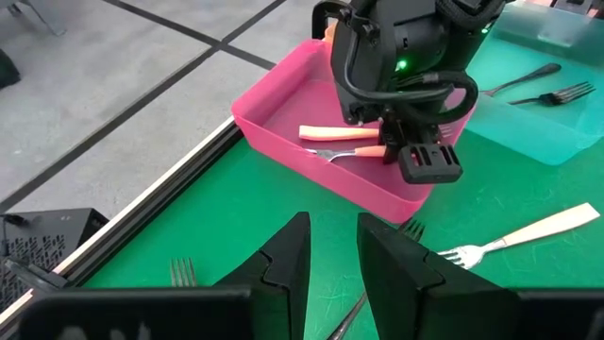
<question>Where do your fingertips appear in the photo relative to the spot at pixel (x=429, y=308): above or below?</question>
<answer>In the photo, the fingertips are above the spot at pixel (x=429, y=308).</answer>
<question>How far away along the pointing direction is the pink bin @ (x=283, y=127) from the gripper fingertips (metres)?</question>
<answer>Roughly 0.339 m ahead of the tips.</answer>
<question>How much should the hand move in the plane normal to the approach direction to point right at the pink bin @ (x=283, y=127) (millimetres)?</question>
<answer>Go 42 mm left and 34 mm down.</answer>
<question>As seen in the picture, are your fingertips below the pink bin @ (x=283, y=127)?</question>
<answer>Yes.</answer>
